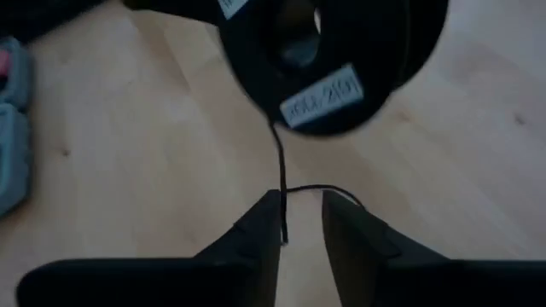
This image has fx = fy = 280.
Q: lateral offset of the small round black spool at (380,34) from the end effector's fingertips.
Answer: Right: 1.5 cm
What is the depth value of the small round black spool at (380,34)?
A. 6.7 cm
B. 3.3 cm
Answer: A
